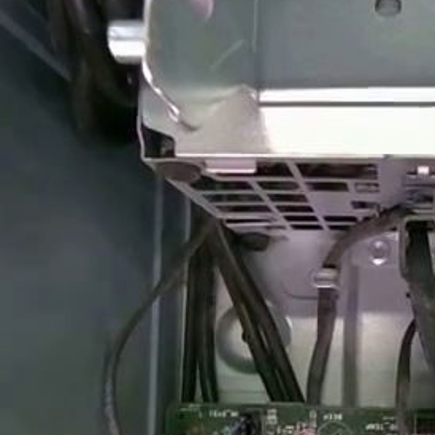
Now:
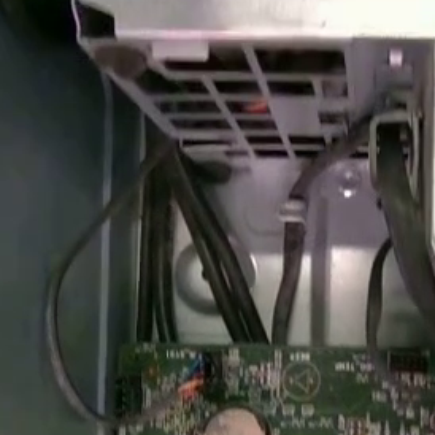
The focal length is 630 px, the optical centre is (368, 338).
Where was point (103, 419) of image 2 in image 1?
out of view
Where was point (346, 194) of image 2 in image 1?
[376, 262]
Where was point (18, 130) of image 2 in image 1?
[84, 227]
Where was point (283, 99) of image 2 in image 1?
[319, 192]
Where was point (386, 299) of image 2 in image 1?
[414, 365]
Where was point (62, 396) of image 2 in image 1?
out of view
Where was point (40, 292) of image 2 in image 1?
[100, 367]
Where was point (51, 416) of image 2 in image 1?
out of view
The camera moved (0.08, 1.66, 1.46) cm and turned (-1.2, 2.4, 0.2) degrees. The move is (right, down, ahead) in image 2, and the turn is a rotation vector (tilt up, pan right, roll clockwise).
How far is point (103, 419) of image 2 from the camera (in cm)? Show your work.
In image 1: out of view, so can't triangulate
Depth by eye ≈ 18.1 cm
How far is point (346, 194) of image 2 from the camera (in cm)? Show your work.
In image 1: (376, 262)
Lens distortion: small
With the camera's turn undone = (376, 262) rotated by (1.2, -2.4, -0.2) degrees = (349, 249)
Disparity in y = 249 - 194 = 55 px
Pixels from centre = 249 - 338 = -89 px
Depth = (focal length · move down - pixels from centre · move ahead) / disparity = (630 · 1.66 - (-89) · 1.46) / 55 = (1045.8 - (-129.94)) / 55 = 1175.74 / 55 = 21.4 cm
